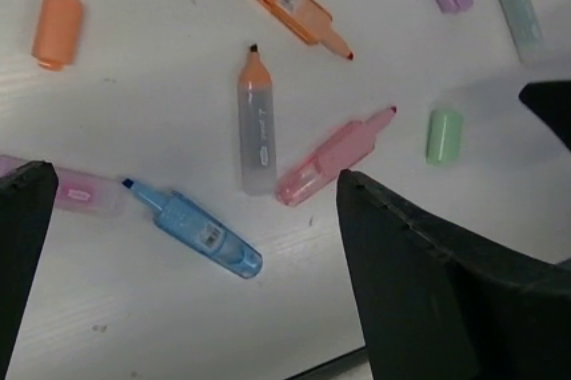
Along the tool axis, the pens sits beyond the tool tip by 5.7 in.
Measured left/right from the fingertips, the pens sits 1.3 in right.
